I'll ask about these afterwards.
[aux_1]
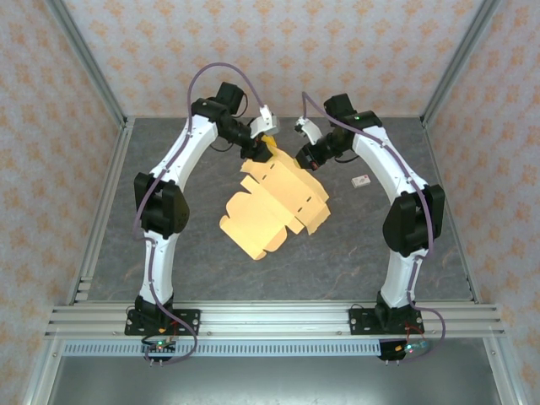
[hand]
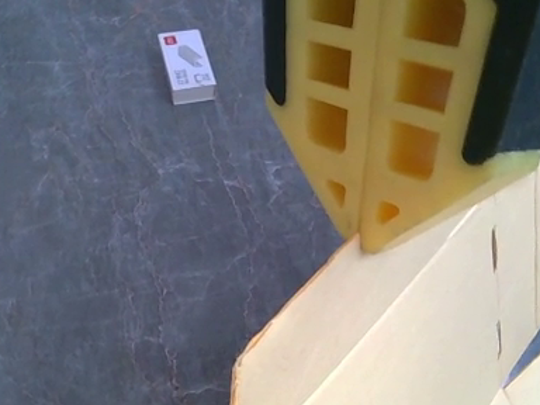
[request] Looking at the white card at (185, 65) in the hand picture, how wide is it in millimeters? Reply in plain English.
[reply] Probably around 31 millimeters.
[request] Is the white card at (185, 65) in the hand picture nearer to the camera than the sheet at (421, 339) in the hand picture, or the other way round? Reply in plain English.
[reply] The sheet, by the look of it.
